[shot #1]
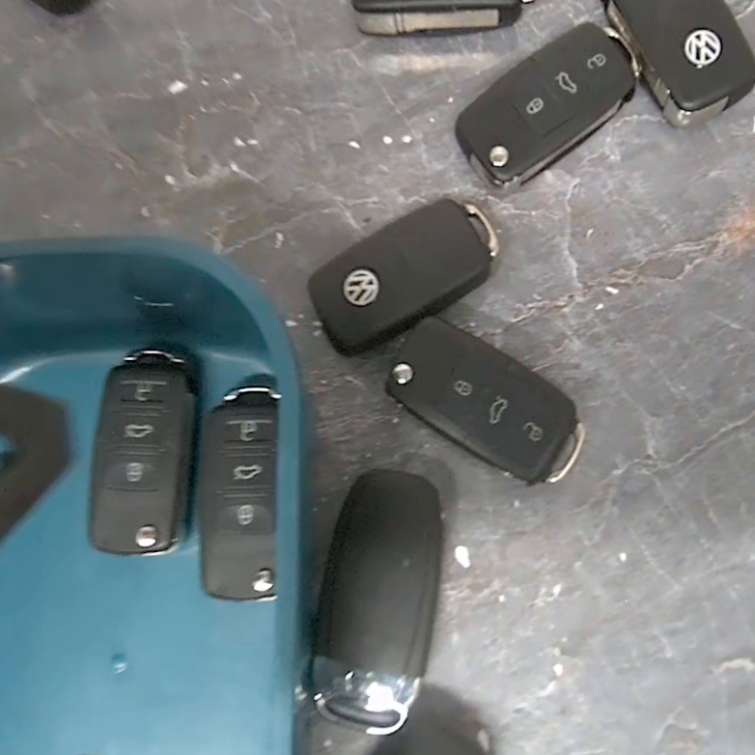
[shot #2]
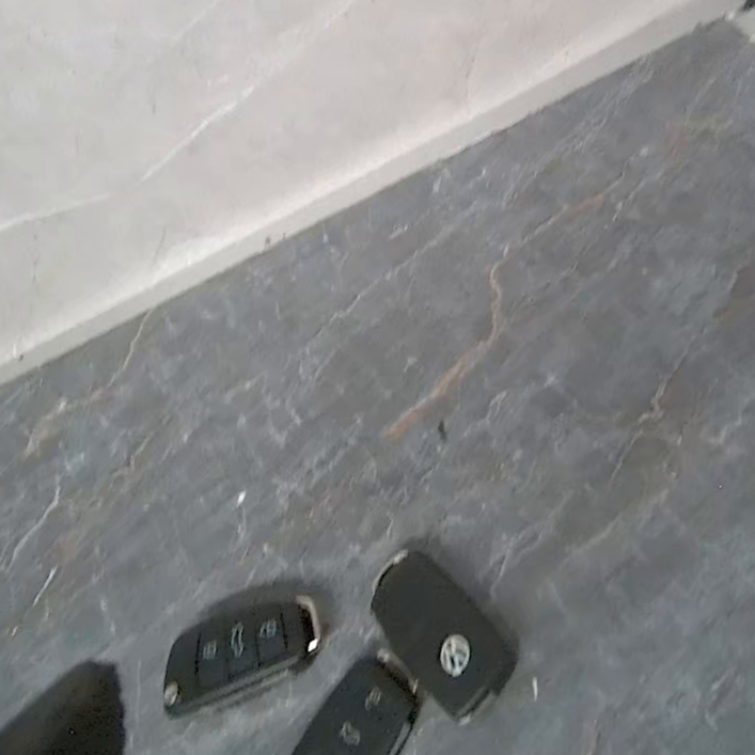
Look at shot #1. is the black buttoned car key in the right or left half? right
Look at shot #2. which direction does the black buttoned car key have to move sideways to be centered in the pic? right
